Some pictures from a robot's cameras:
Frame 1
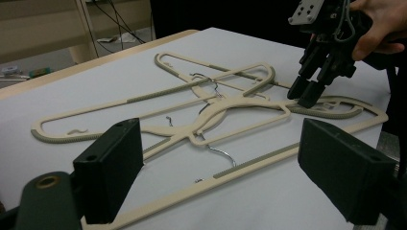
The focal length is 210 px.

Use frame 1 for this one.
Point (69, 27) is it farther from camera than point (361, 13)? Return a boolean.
true
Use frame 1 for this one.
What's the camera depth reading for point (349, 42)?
0.9 feet
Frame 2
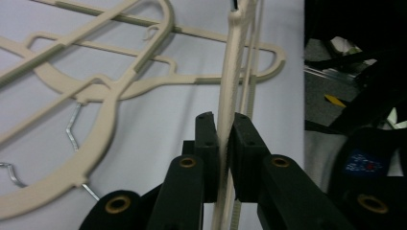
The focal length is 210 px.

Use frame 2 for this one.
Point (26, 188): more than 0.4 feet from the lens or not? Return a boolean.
true
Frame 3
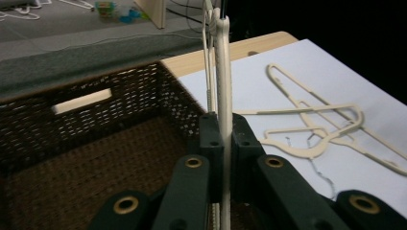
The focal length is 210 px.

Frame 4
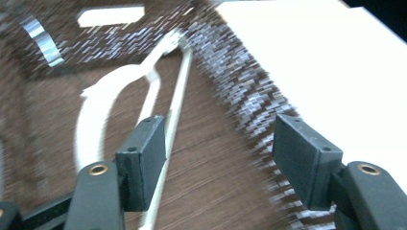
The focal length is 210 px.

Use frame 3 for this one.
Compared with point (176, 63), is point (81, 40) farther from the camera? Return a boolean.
true
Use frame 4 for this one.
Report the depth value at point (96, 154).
0.8 feet
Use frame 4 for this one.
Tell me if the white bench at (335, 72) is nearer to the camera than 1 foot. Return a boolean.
false
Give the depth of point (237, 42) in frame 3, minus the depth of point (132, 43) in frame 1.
-5.3 feet
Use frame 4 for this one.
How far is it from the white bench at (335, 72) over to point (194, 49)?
1.1 feet
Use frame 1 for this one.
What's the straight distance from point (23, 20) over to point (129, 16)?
2.3 feet
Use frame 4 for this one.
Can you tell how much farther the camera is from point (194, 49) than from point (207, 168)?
0.3 feet
